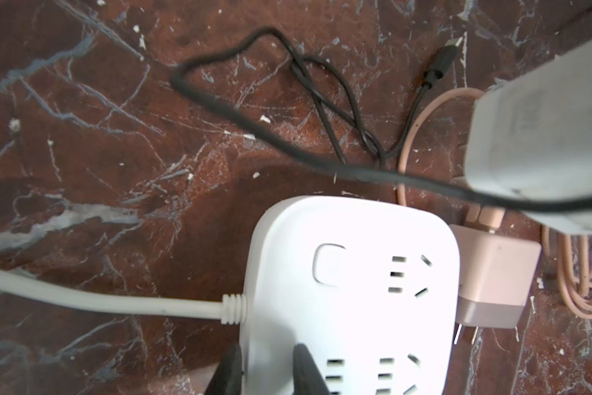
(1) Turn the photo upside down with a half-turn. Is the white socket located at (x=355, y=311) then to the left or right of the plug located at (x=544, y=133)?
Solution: Right
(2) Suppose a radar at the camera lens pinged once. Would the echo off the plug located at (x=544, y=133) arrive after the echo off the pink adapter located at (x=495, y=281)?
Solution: No
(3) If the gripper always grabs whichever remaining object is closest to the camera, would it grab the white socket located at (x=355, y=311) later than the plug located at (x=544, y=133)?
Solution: Yes
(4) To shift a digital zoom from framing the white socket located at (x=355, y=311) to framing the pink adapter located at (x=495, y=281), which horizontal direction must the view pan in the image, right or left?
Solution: Right
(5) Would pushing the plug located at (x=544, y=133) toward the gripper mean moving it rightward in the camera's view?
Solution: No
